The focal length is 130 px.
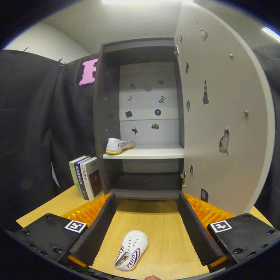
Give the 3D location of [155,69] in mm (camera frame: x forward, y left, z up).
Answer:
(676, -83, 505)

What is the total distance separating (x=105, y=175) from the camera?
50.2 cm

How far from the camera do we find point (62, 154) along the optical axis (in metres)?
0.93

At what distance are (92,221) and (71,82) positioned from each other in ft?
3.89

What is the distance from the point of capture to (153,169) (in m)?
0.75

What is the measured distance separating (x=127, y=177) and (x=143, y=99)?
20.07 inches

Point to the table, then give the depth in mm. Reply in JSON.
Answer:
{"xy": [166, 225], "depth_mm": 382}

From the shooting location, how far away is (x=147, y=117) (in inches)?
28.49

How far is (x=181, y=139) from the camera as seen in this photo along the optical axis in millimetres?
604

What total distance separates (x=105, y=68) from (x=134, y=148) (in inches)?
18.42

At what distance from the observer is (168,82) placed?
2.222 feet

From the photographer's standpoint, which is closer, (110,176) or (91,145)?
(110,176)

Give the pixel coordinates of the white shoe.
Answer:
(131, 249)

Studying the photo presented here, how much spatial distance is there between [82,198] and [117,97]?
0.69 m

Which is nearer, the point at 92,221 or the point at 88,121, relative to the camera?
the point at 92,221

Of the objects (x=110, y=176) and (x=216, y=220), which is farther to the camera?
(x=110, y=176)

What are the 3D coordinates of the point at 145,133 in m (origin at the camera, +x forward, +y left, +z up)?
(0.737, -0.032, 0.045)

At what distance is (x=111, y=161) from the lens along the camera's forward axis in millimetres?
580

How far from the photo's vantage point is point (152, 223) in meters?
0.40

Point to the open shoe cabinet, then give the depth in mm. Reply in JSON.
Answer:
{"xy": [141, 116], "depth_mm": 728}
